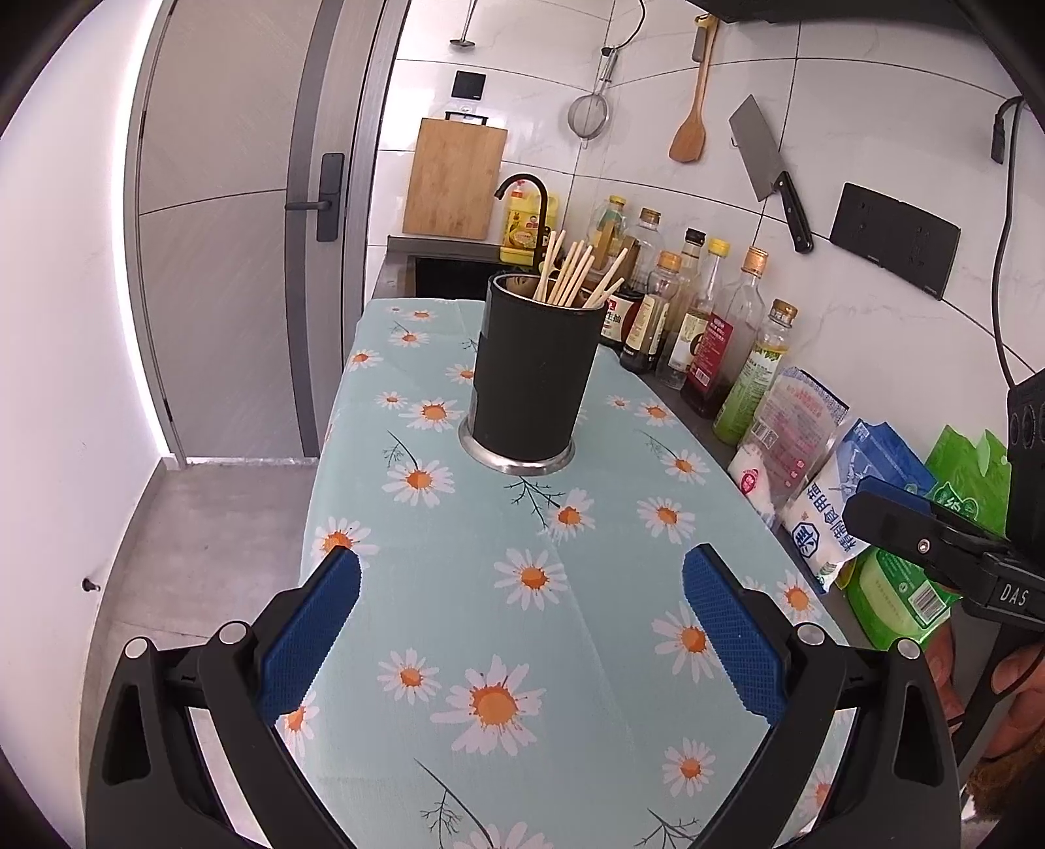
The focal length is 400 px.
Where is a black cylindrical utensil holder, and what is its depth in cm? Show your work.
Location: (533, 376)
Edges: (476, 364), (585, 388)
Span in pixels = √((585 − 476)² + (388 − 364)²) = 112 px
True span ≈ 9.8 cm
Depth = focal length × true span ÷ span in pixels = 400 × 9.8 ÷ 112 = 35.0 cm
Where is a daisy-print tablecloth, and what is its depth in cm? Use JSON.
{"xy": [458, 588], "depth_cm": 26.7}
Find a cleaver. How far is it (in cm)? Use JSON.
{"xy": [768, 167], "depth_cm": 40.7}
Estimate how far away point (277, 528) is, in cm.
122.6
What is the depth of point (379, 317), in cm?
63.0
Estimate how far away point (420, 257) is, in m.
1.039
